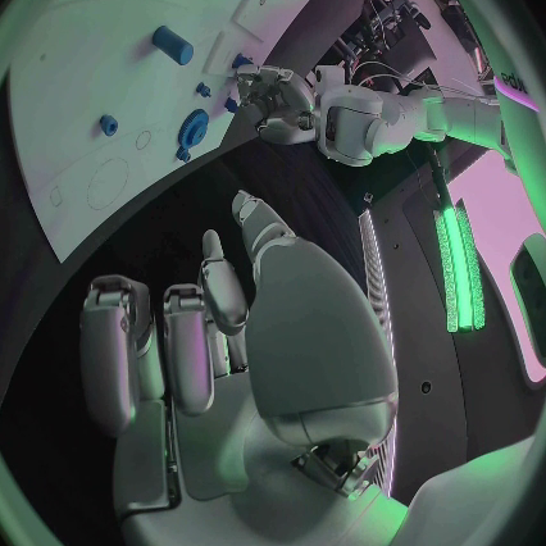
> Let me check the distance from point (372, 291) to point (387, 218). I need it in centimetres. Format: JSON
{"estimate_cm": 101}
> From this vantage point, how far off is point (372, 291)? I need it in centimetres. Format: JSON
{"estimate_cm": 169}
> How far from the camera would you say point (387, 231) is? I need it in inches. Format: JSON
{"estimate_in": 77}
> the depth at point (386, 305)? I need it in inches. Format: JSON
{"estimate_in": 57}
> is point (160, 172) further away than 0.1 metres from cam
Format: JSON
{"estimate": true}
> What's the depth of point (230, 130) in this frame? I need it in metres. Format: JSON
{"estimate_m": 0.38}
